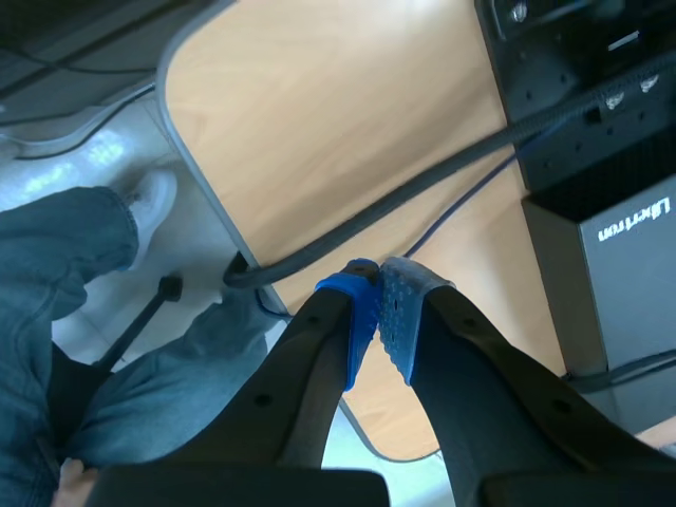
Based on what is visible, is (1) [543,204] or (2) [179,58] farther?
(1) [543,204]

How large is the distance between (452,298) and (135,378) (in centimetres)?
71.1

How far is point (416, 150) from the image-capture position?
1.094 ft

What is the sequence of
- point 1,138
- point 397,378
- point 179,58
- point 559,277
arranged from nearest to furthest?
1. point 179,58
2. point 559,277
3. point 397,378
4. point 1,138

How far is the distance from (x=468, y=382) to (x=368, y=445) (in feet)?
1.301

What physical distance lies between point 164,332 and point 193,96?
0.936 meters

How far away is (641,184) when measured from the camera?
0.304 metres

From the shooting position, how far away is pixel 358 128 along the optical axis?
0.320m

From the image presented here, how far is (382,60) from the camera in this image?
304mm

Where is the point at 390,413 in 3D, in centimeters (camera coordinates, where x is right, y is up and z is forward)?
(5.0, -15.7, 42.9)

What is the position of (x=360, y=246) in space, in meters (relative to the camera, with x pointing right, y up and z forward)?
(0.016, 0.013, 0.356)

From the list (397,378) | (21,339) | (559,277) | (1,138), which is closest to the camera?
(559,277)

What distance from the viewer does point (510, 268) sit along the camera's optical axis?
1.278 ft

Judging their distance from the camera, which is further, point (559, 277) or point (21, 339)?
point (21, 339)

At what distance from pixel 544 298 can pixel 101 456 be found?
62.9 centimetres

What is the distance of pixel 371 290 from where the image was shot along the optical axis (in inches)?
4.62

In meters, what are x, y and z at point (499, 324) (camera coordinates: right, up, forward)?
(0.156, -0.063, 0.411)

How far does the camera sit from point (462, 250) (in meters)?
0.374

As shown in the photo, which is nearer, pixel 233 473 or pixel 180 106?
pixel 233 473

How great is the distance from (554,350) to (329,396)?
417 millimetres

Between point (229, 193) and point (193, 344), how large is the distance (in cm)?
45.8

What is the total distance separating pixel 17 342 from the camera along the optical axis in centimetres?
60.1

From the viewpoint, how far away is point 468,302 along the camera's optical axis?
0.100m
